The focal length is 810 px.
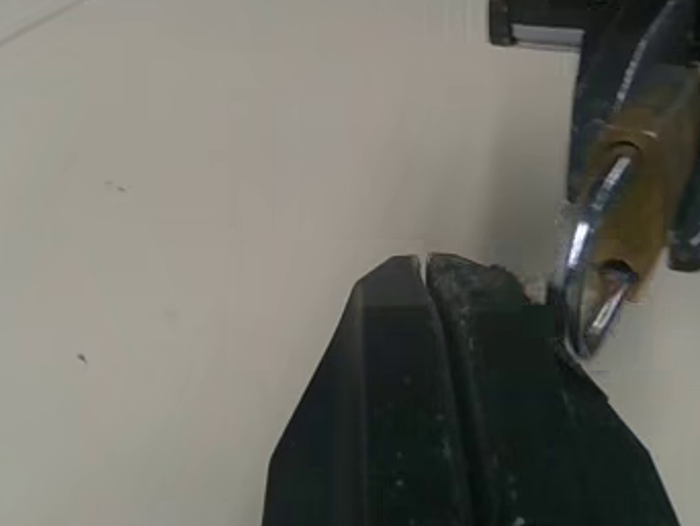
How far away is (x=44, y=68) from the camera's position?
359mm

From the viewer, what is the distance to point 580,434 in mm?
66

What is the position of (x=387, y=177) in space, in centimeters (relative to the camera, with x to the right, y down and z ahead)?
(1.5, -3.4, 31.9)

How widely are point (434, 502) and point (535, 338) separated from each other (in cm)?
1.9

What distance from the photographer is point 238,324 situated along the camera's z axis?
24.7 cm

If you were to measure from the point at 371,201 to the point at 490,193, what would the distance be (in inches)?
1.98

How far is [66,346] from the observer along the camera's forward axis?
0.23 metres

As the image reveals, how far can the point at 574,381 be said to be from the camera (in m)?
0.07

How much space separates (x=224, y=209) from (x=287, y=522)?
23.5 cm

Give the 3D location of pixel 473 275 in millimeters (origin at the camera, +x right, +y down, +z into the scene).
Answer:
(13, 1, 85)

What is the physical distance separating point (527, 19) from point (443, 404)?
13.8 centimetres

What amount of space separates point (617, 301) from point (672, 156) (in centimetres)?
2.5

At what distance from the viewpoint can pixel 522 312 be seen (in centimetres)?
7.7

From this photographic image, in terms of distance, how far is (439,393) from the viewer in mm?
69

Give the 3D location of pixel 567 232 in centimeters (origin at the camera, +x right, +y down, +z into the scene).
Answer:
(2.5, -0.4, 9.3)

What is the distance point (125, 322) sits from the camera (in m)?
0.24

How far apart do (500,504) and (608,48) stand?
0.302 ft

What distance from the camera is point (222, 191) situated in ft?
0.98
